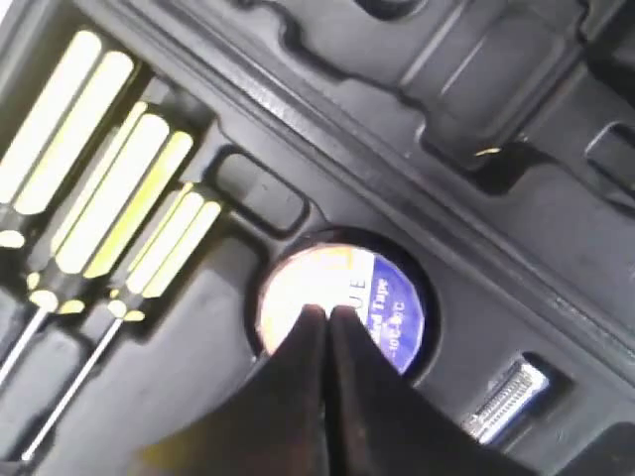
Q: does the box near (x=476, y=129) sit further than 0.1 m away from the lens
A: yes
